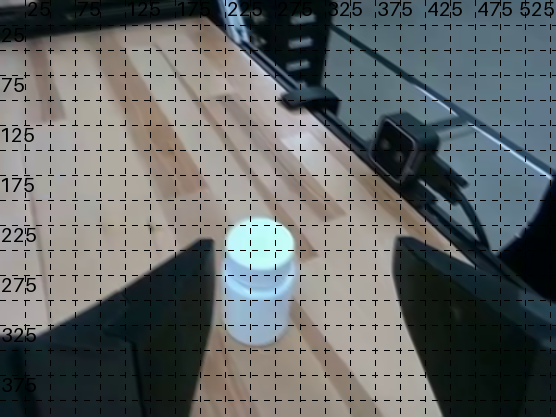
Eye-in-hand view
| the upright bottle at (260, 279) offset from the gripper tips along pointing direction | 0.09 metres. |
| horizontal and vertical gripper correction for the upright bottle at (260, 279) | 0.02 metres to the left, 0.06 metres down. |
